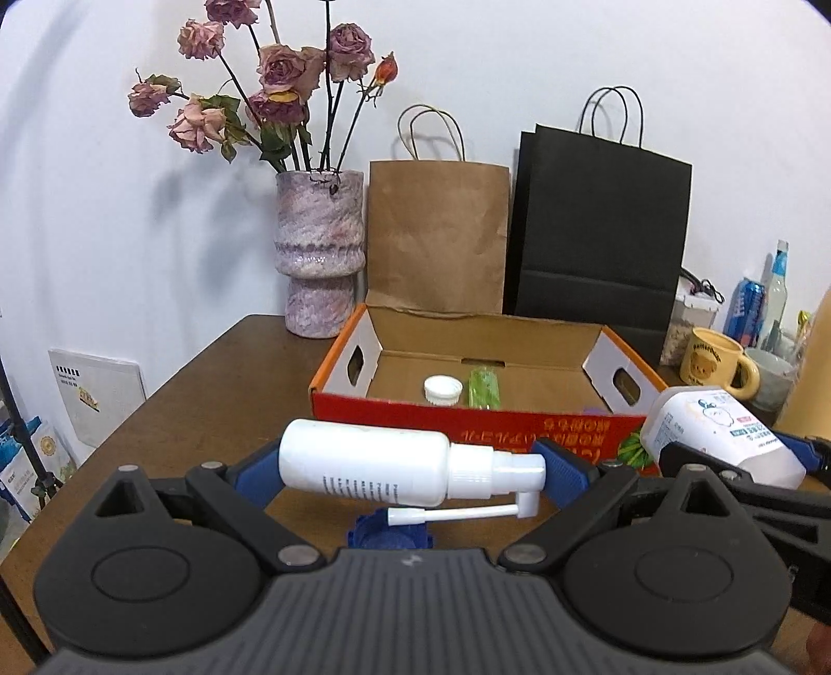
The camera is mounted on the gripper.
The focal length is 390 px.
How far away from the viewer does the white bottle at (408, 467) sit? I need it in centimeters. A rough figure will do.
12 centimeters
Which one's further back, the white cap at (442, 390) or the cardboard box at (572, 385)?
the cardboard box
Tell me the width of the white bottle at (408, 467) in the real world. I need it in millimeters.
26 millimeters
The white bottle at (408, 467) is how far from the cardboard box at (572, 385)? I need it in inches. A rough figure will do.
16 inches
